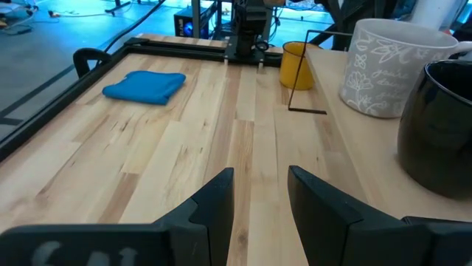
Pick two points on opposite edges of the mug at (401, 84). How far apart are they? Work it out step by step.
Actual span ≈ 12.2 cm
Edges: (393, 117), (416, 25)
Apparent span = √((416 − 393)² + (117 − 25)²) = 95 px
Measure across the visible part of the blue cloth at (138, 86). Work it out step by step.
Actual span ≈ 15.6 cm
Edges: (110, 85), (178, 89)
Apparent span = √((178 − 110)² + (89 − 85)²) = 68 px
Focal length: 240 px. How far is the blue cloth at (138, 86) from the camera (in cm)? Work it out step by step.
Depth = focal length × actual span ÷ apparent span = 240 × 15.6 ÷ 68 = 55.1 cm
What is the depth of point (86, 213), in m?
0.33
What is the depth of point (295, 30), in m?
3.47
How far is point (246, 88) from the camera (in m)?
0.63
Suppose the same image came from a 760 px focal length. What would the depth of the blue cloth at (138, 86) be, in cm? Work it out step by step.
Depth = focal length × actual span ÷ apparent span = 760 × 15.6 ÷ 68 = 174.4 cm
